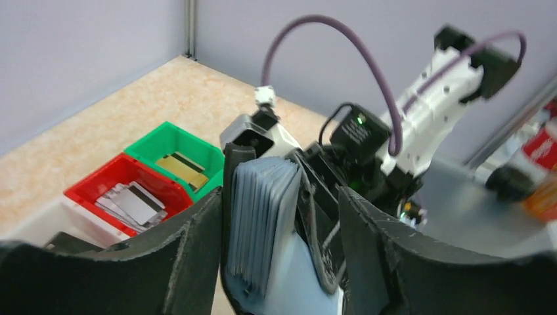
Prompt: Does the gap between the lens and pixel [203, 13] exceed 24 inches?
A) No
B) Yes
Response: B)

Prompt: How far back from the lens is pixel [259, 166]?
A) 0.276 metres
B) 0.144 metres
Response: B)

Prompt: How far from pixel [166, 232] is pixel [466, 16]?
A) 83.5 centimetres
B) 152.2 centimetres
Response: A)

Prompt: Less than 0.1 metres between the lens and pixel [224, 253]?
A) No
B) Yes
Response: A)

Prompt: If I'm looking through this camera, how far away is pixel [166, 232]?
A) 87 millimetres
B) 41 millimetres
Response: A)

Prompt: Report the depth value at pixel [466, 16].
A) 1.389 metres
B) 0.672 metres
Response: B)

